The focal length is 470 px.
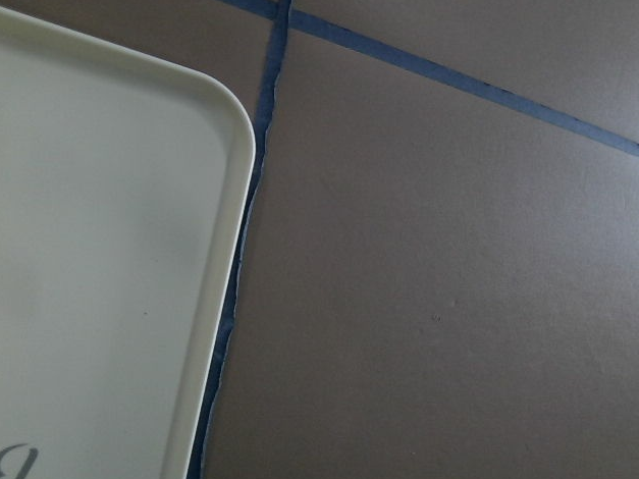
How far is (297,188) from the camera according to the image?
0.257 meters

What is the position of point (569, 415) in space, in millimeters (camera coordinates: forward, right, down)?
(342, 182, 128)

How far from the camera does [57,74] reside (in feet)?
0.688

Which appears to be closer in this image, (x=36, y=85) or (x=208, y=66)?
(x=36, y=85)

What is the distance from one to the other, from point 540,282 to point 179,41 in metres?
0.271

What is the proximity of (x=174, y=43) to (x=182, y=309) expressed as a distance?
12.9 cm

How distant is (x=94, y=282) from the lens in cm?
21.9

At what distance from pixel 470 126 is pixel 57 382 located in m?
0.267

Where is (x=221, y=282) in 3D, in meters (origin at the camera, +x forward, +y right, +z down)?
(0.237, -0.049, 0.022)

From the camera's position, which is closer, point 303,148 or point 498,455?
point 303,148

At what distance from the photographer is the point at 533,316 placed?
1.067 ft

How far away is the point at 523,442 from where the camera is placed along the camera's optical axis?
1.069 feet

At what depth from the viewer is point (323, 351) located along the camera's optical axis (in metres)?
0.266

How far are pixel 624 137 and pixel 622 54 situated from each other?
61mm

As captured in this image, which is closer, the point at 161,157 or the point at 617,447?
the point at 161,157

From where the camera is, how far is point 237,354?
0.248 metres

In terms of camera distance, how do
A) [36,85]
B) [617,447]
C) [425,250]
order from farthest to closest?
[617,447], [425,250], [36,85]

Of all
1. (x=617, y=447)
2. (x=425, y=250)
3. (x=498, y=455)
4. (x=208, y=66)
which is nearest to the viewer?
(x=208, y=66)

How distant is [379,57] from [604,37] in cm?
19.0

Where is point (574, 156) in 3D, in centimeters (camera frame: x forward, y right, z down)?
(33.4, 18.0, -5.9)

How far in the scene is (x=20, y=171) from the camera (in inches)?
8.12

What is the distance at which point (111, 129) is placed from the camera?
0.219m

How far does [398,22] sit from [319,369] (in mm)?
205
